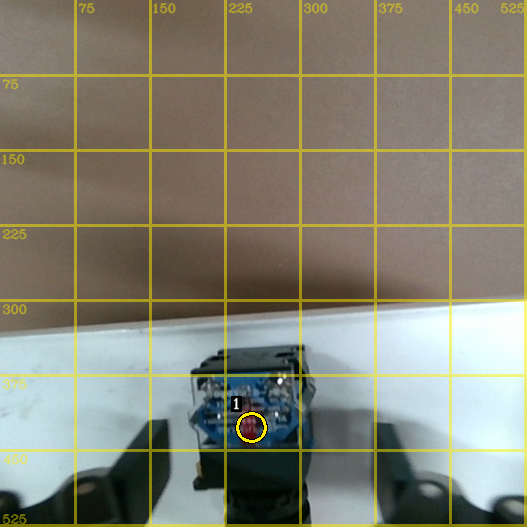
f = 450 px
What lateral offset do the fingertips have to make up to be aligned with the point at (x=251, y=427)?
left: 0.2 inches
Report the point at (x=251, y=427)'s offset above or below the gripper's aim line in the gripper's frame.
up: 0.6 inches
